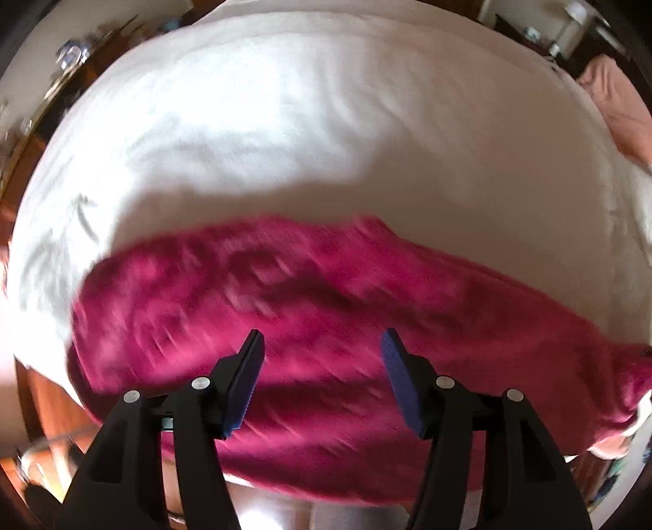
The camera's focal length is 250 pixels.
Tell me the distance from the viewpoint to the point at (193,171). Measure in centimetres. 28.2cm.
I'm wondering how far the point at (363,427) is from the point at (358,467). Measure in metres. 0.047m.
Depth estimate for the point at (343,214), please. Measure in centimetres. 27.5cm.
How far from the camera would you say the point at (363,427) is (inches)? 7.7in.
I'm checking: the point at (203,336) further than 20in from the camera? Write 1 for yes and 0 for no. 0
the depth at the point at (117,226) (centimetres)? 27.2cm.
